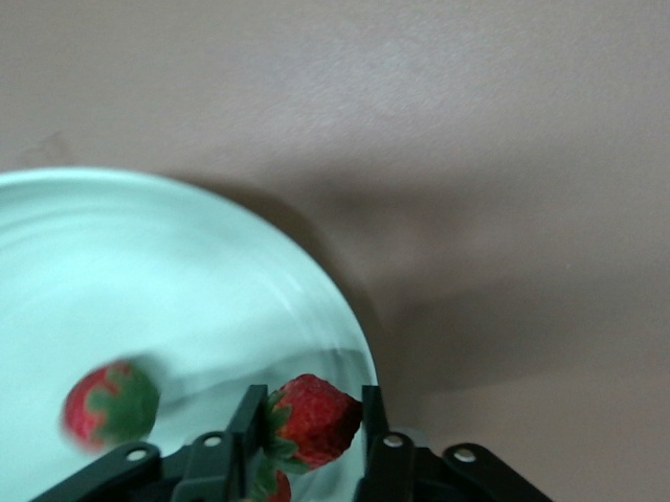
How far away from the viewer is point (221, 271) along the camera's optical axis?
162mm

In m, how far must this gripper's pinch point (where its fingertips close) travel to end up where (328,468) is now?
0.033

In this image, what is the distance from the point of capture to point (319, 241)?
0.163m

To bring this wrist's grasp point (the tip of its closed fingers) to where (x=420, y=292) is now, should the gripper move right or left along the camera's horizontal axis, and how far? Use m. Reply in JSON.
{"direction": "right", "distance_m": 0.044}

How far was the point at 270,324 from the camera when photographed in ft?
0.542

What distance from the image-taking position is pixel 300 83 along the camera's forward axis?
0.488 ft

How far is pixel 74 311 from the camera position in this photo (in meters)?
0.171

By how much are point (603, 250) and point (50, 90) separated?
223 millimetres

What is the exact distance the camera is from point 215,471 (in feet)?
0.320

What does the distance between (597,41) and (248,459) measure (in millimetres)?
183

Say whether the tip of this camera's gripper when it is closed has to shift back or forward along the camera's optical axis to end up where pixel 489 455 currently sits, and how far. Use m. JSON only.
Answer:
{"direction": "back", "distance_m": 0.055}

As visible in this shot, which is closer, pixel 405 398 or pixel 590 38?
pixel 590 38

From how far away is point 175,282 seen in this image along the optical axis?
0.165 metres

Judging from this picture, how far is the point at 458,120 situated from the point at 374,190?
0.130 feet

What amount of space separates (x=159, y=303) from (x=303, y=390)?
7.2 centimetres

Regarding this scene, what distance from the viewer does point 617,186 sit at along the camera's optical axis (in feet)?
0.491

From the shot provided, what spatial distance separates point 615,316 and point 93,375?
0.210 metres

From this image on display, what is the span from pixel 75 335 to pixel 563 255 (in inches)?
8.07

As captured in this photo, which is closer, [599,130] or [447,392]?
[599,130]

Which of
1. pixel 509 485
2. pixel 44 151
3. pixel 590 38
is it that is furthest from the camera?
pixel 44 151

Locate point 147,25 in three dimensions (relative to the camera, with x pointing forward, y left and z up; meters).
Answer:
(0.148, 0.070, 0.085)

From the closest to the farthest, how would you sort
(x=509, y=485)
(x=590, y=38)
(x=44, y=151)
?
(x=509, y=485) < (x=590, y=38) < (x=44, y=151)

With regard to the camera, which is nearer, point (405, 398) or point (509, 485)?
point (509, 485)

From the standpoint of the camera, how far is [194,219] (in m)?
0.152

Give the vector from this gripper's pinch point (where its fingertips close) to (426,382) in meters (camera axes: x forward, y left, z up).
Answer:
(0.010, -0.048, 0.008)

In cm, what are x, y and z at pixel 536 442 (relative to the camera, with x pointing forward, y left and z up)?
(17.8, -8.8, -8.3)

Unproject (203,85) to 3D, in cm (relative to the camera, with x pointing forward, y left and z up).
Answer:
(15.1, 5.1, 6.4)
